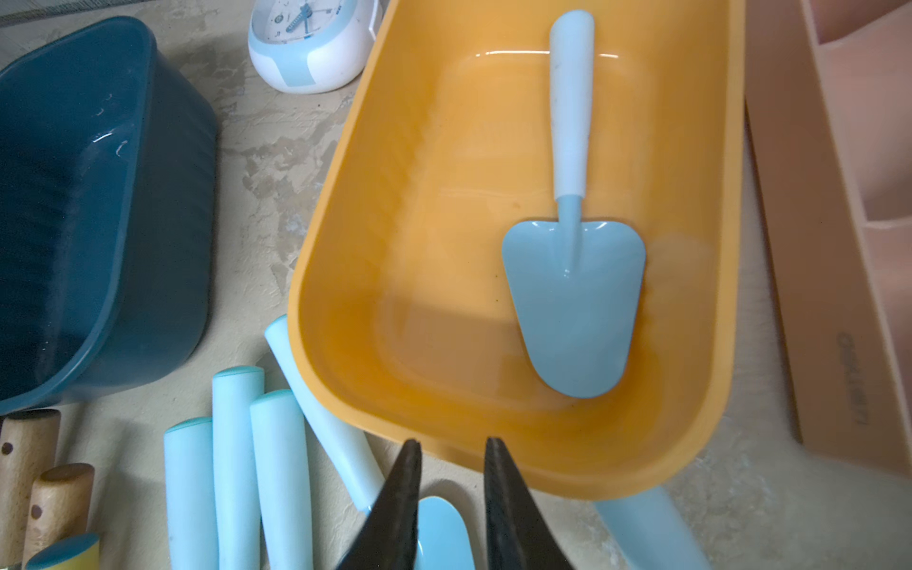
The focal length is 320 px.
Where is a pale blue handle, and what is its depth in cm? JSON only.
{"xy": [574, 26], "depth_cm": 18.5}
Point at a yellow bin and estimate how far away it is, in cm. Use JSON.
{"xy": [410, 351], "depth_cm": 18.6}
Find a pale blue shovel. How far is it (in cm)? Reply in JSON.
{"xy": [574, 266], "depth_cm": 17.2}
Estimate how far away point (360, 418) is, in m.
0.123
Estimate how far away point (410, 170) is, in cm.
20.9
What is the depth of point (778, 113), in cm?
16.1
